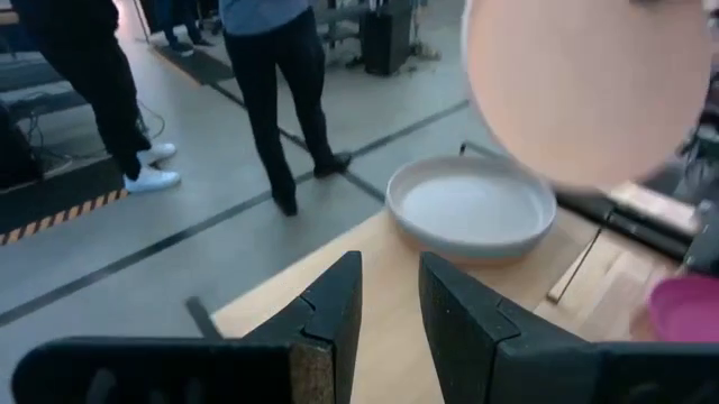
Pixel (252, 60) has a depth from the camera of 1.45 m.
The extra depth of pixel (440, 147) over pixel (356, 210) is 0.56 m.
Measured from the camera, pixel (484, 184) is 0.47 m away.
